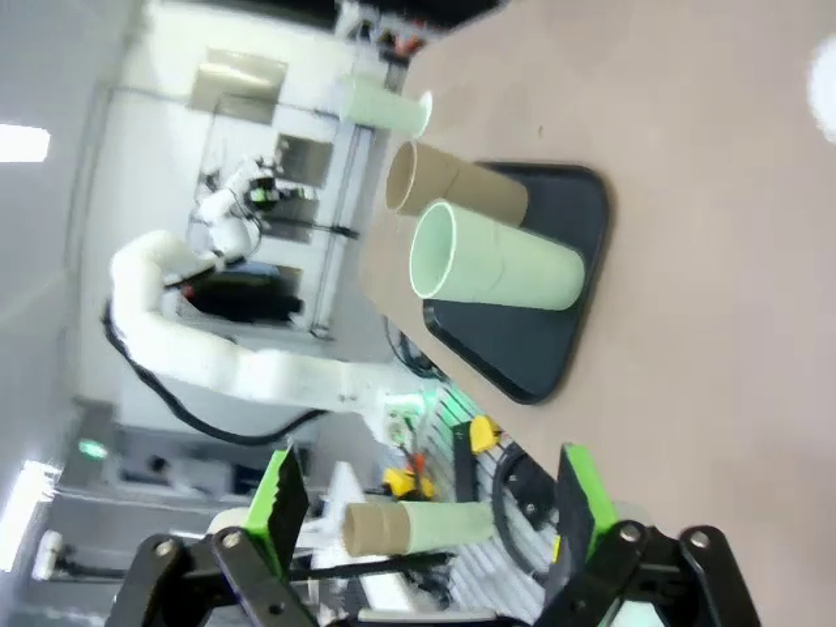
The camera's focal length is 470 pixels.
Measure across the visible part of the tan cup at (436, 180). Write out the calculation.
Actual size ≈ 16.8 cm
Edges: (388, 175), (527, 190)
Apparent size = √((527 − 388)² + (190 − 175)²) = 140 px
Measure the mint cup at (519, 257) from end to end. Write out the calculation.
Actual size ≈ 17.1 cm
Edges: (411, 247), (583, 263)
Apparent size = √((583 − 411)² + (263 − 247)²) = 173 px
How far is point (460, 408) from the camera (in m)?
0.903
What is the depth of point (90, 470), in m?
3.512
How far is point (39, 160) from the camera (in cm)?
221.7
